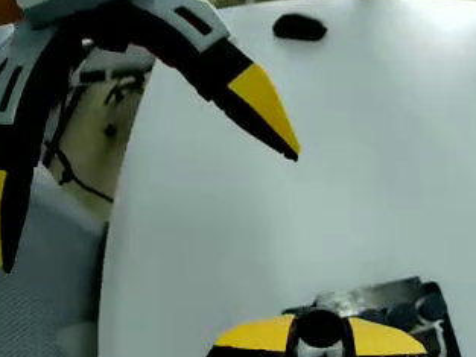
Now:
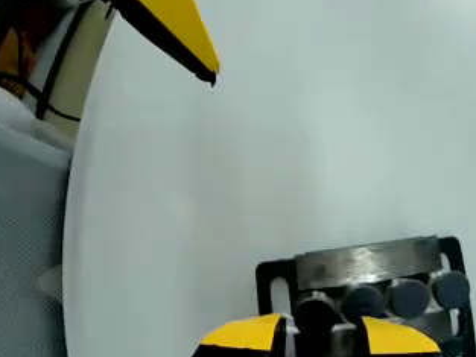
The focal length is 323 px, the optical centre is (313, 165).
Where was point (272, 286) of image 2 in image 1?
hidden
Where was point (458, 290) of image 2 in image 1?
[438, 305]
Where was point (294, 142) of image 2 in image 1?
[303, 218]
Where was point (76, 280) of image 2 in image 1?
[112, 329]
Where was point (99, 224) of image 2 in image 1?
[136, 282]
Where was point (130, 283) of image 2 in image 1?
[166, 331]
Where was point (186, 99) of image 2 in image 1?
[211, 184]
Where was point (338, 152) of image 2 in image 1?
[338, 225]
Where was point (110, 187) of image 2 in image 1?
[146, 253]
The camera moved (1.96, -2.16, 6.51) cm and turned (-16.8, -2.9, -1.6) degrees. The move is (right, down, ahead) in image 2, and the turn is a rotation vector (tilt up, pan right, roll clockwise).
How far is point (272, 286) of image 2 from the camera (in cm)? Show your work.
Match in image 1: hidden, so can't triangulate
Depth by eye ≈ 19.5 cm
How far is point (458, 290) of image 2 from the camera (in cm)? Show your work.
Match in image 1: (438, 305)
Lens distortion: too large to triangulate
Depth by eye ≈ 13.3 cm
